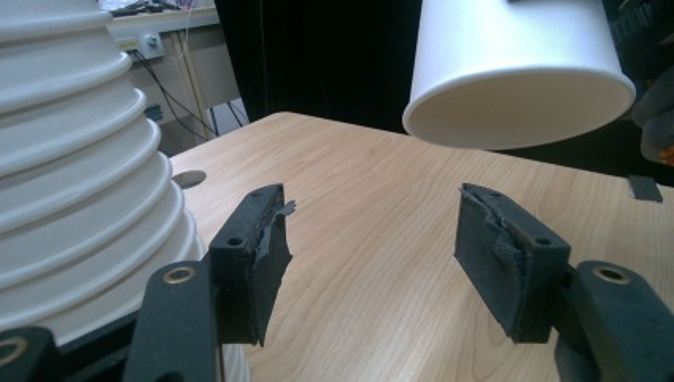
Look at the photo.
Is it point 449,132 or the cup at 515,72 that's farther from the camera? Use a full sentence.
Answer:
Given point 449,132 and the cup at 515,72, the farther one from the lens is point 449,132.
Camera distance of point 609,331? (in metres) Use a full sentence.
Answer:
The distance between the lens and point 609,331 is 0.053 meters.
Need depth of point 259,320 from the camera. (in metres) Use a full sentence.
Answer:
Relative to the camera, point 259,320 sits at a depth of 0.079 meters.
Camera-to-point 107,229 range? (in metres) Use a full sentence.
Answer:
Relative to the camera, point 107,229 sits at a depth of 0.105 meters.
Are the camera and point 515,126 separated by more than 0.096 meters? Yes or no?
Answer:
Yes.
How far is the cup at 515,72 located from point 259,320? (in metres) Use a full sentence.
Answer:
The straight-line distance between the cup at 515,72 and point 259,320 is 0.111 meters.
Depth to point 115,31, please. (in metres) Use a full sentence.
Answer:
Looking through the camera, point 115,31 is about 1.243 meters away.
